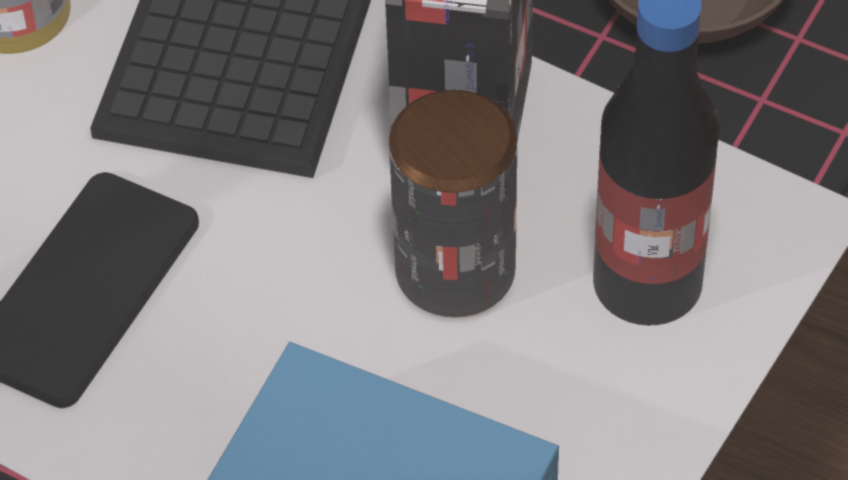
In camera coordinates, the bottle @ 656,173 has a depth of 1.40 meters.
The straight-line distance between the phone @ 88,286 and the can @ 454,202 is 0.22 meters.
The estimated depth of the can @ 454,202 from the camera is 1.42 meters.
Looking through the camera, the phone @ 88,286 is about 1.52 meters away.
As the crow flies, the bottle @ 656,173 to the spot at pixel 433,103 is 0.13 meters.
